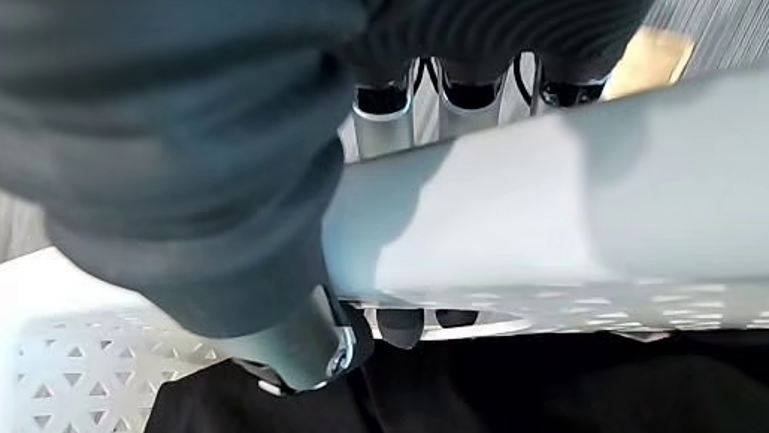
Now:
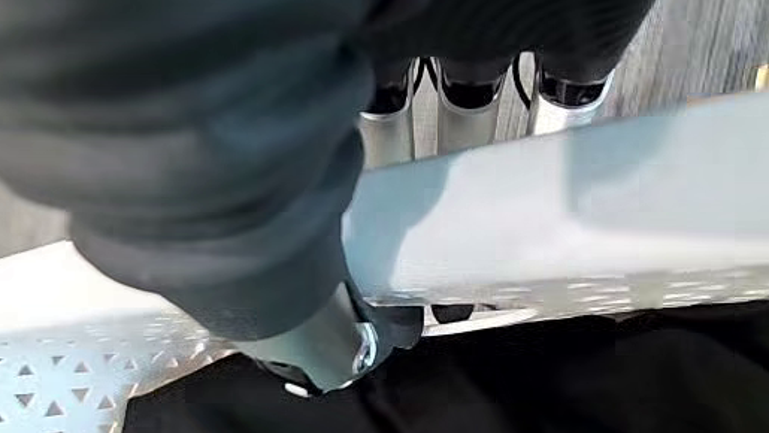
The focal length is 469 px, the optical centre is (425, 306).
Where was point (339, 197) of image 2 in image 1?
on the gripper
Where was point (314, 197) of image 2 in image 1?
on the gripper
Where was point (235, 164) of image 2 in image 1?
on the gripper
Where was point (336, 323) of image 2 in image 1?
on the gripper
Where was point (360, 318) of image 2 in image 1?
on the gripper
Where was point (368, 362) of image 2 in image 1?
on the gripper
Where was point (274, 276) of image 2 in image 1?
on the gripper
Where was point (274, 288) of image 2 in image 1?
on the gripper
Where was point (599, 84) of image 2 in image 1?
on the gripper
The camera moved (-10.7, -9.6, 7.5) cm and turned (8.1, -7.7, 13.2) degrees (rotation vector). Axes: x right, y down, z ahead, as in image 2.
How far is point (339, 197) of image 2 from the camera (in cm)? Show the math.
Match in image 1: it moves with the camera, so can't triangulate
Depth ≈ 6.0 cm
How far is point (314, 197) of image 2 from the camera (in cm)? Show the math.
Match in image 1: it moves with the camera, so can't triangulate
Depth ≈ 5.7 cm
